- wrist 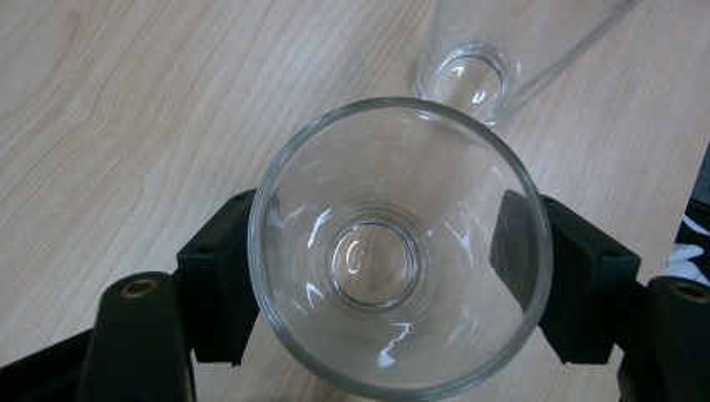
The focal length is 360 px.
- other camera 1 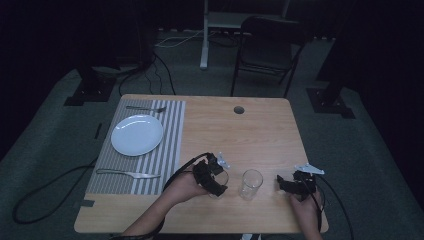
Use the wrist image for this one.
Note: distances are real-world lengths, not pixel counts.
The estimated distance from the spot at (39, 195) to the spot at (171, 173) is 7 cm.
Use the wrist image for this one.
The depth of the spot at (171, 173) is 19 cm.
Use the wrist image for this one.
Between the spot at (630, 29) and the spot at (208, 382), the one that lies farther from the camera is the spot at (630, 29).
